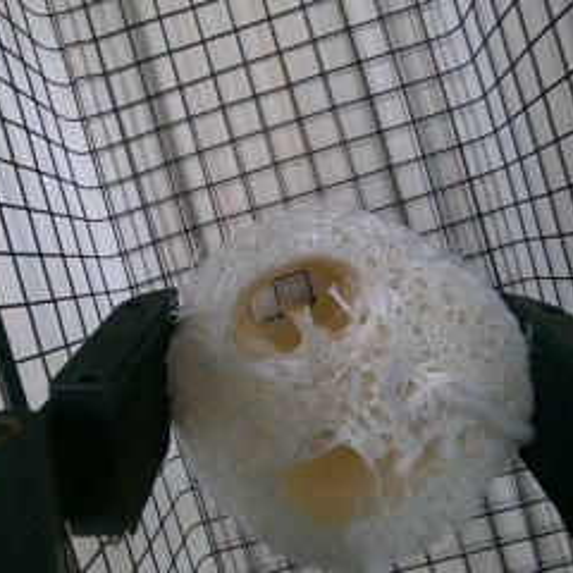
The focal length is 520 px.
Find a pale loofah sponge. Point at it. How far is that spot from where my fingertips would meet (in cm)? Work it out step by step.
Where the fingertips would meet: pixel (324, 316), depth ≈ 11.2 cm
Pale loofah sponge: pixel (352, 395), depth ≈ 7.8 cm
Ahead = object depth - fingertip depth = 7.8 - 11.2 = -3.4 cm
Right of the fingertips ≈ 0.2 cm
Down from the fingertips ≈ 1.0 cm
Total distance = √(ahead² + right² + down²) = √((-3.4)² + 0.2² + 1.0²) = 3.5 cm
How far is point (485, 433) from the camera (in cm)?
8.0
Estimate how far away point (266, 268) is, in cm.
8.4
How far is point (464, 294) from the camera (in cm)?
8.1
